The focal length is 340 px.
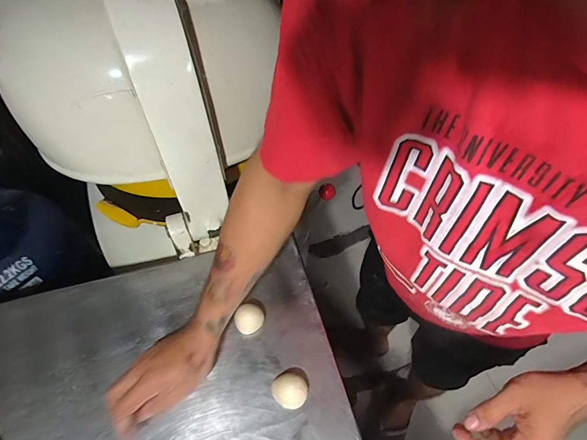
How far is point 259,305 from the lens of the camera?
54.0 cm

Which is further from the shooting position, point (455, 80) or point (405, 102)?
point (405, 102)

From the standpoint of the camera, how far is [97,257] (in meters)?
0.87

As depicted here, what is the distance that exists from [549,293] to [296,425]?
0.35 meters

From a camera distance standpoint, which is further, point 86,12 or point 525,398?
point 86,12

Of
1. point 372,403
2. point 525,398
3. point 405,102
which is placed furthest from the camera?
point 372,403

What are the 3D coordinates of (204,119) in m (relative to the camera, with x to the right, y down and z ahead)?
(-0.127, -0.144, 0.496)

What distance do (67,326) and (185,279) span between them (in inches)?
6.81

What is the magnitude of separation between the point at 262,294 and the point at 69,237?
585 mm

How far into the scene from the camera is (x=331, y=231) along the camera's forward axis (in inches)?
59.86

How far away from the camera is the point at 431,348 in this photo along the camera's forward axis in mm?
841

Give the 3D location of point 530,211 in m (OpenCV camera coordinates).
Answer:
(0.172, -0.006, 0.235)

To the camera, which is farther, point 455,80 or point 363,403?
point 363,403

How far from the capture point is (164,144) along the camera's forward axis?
1.570 ft

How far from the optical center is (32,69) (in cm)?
45.1

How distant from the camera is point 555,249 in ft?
0.78

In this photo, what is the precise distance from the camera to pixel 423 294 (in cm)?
39.1

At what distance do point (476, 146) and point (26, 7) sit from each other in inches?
22.95

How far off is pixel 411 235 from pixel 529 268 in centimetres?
10.2

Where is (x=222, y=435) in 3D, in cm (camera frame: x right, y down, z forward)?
(-9.2, 28.2, 45.1)

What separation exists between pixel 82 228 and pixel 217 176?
572mm

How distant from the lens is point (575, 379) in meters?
0.34

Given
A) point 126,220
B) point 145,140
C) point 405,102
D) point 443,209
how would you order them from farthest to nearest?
point 126,220 → point 145,140 → point 443,209 → point 405,102
